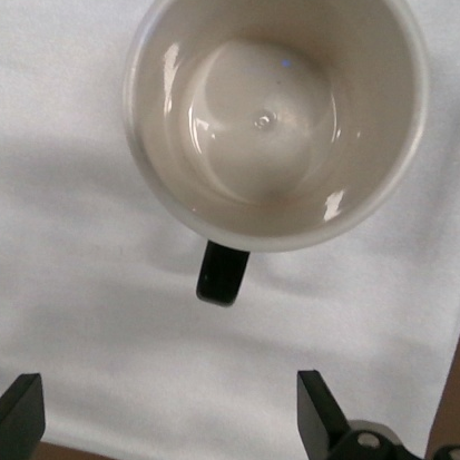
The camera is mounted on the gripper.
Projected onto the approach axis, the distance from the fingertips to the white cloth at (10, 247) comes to 7.4 cm.
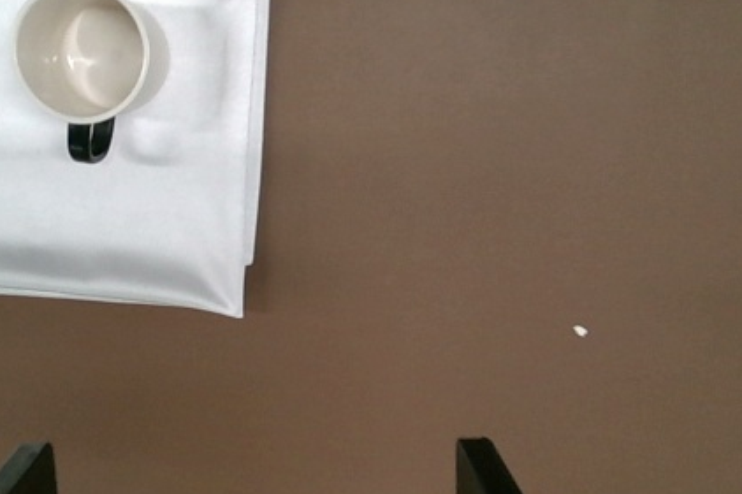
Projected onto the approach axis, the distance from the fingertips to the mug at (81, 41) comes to 38.6 cm.
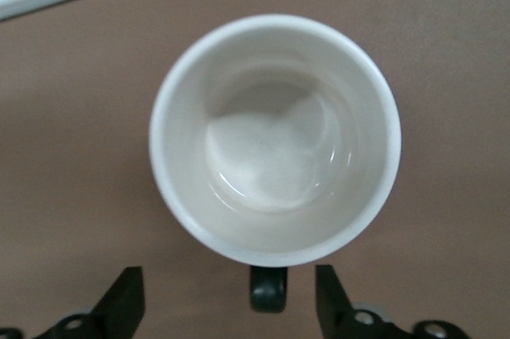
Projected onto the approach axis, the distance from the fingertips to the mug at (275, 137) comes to 4.8 cm.
